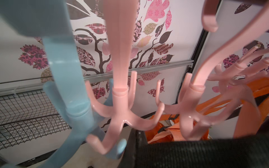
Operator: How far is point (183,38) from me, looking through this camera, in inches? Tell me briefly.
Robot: Roughly 23.9 in.
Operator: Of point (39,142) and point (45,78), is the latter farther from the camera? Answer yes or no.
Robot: No.
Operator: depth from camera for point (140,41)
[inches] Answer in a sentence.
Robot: That's 19.2 in.
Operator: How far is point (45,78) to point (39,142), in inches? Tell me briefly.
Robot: About 14.6 in.
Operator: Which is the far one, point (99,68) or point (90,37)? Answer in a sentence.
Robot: Point (99,68) lies farther out.
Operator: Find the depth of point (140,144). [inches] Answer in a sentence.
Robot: I'd say 2.7 in.
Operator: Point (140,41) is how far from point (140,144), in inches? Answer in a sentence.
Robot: It's about 18.9 in.
